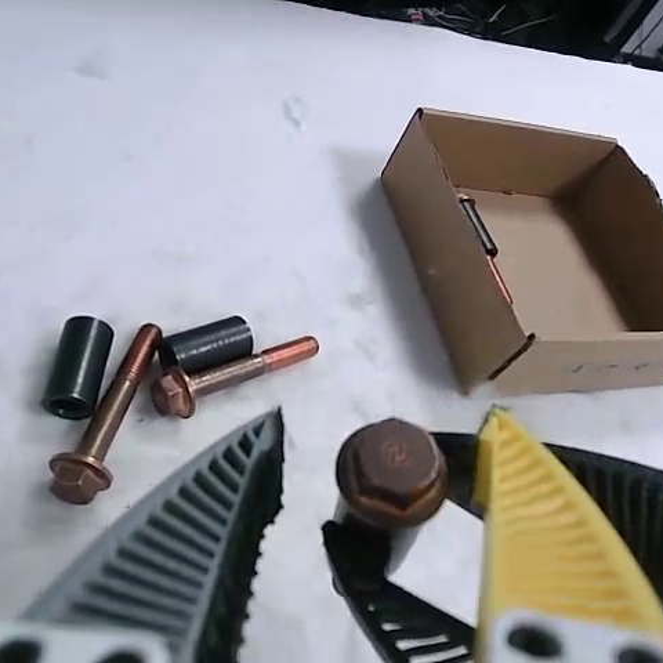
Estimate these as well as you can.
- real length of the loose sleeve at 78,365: 3.8 centimetres
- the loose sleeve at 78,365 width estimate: 1.7 centimetres
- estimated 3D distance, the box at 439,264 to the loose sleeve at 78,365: 17.3 centimetres
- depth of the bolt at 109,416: 21.4 centimetres
